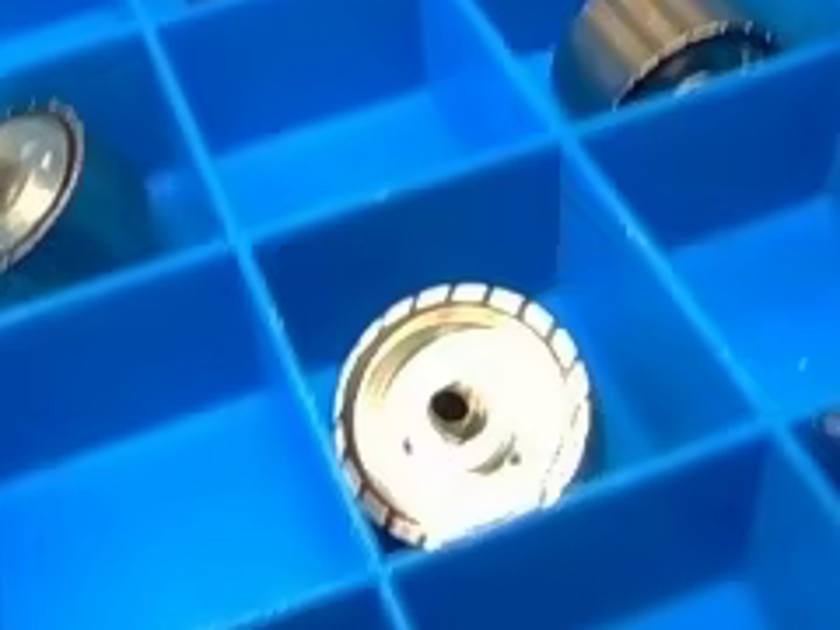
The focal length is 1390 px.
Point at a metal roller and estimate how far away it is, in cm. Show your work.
Position in the image: (656, 29)
Edge pixels: (555, 66), (733, 2)
Apparent span = sqrt((733 - 555)^2 + (66 - 2)^2) = 189 px
True span ≈ 3.2 cm
Depth = focal length * true span / apparent span = 1390 * 3.2 / 189 = 23.5 cm
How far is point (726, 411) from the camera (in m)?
0.182
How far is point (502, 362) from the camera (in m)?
0.203
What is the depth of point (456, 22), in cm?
24.7
